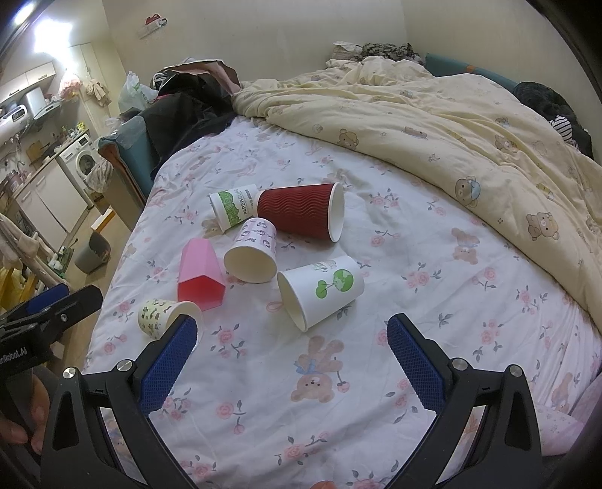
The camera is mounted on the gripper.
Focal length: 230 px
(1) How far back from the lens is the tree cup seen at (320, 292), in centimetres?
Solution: 23 cm
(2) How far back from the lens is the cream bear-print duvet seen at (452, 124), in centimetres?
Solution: 41 cm
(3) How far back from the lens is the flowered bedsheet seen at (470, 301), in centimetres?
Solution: 22 cm
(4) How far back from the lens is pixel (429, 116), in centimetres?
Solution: 44 cm
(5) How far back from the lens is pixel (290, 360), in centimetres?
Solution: 24 cm
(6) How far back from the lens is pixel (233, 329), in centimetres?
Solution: 28 cm
